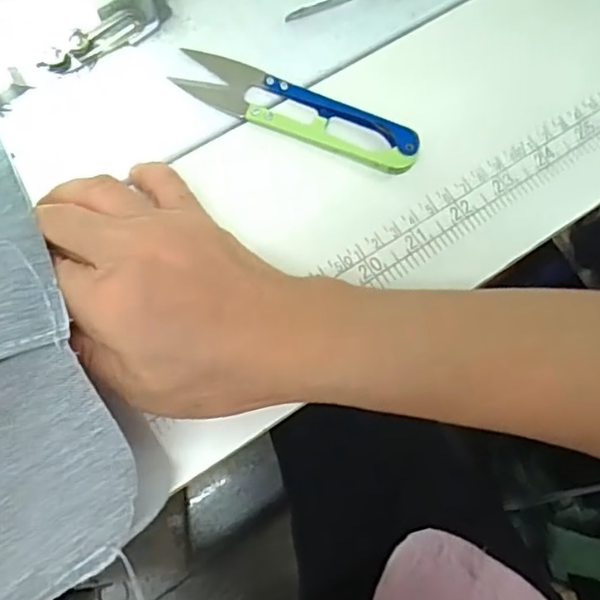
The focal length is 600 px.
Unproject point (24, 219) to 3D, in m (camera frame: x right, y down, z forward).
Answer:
(-0.106, -0.031, 0.223)

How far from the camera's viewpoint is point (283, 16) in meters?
0.29

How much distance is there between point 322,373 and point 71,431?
0.09 m

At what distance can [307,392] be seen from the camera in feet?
0.69

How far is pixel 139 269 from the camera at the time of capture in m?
0.20

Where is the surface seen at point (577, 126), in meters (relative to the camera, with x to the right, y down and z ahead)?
(0.134, -0.085, 0.294)

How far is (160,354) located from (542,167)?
7.81 inches

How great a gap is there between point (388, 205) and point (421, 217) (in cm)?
1.6

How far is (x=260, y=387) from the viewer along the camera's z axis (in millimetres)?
209

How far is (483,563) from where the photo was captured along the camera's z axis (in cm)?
40.0

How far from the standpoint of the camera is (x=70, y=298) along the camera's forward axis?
0.21 meters

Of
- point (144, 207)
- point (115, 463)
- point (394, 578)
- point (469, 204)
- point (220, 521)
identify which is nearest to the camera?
point (115, 463)

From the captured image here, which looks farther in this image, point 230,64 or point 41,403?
point 230,64

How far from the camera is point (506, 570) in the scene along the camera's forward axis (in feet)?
1.31

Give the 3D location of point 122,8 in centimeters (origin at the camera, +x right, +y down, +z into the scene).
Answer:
(-8.7, -14.2, 27.7)

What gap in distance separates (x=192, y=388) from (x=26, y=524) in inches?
2.76

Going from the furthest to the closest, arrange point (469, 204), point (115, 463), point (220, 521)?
1. point (220, 521)
2. point (469, 204)
3. point (115, 463)

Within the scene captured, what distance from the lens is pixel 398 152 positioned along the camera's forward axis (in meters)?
0.27

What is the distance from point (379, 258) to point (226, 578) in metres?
0.79

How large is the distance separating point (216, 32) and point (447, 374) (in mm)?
193

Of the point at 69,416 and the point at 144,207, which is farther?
the point at 144,207

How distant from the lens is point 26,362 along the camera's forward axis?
20.1cm

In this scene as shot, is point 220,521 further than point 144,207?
Yes
